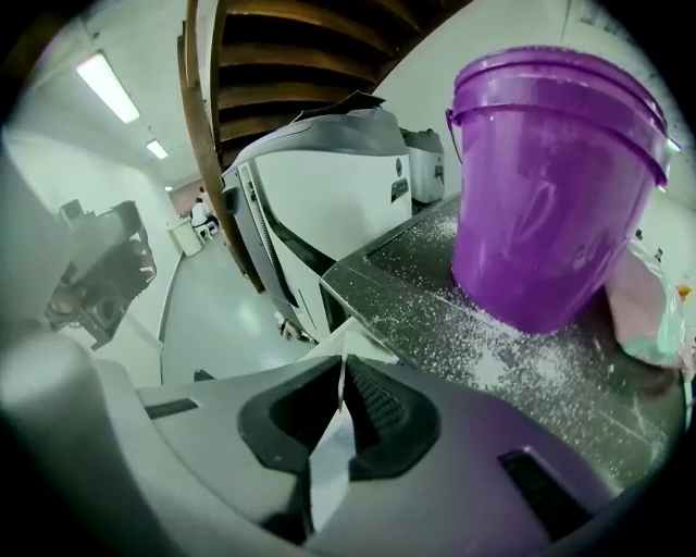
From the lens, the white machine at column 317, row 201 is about 35 cm away.
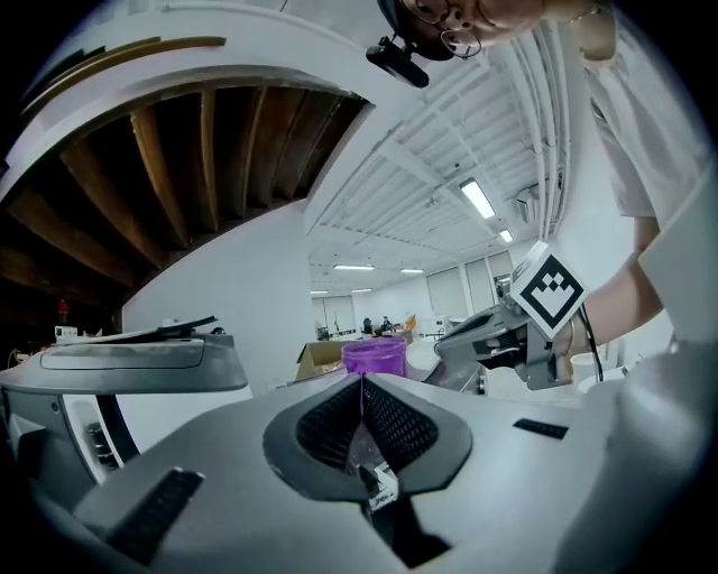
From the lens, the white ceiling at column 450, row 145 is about 133 cm away.
